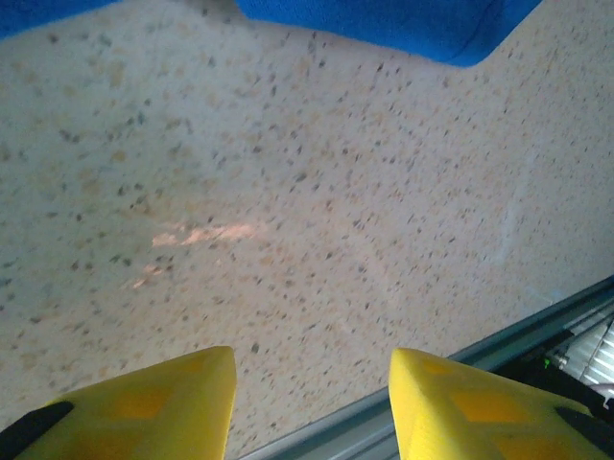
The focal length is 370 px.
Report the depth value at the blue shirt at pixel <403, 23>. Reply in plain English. Relative to the camera, the blue shirt at pixel <403, 23> sits at a depth of 12.3 cm.
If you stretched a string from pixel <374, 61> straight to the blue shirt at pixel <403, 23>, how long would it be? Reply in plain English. Pixel <374, 61> and the blue shirt at pixel <403, 23> are 1.5 cm apart.
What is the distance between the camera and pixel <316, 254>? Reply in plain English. The distance from the camera to pixel <316, 254> is 15.1 cm.
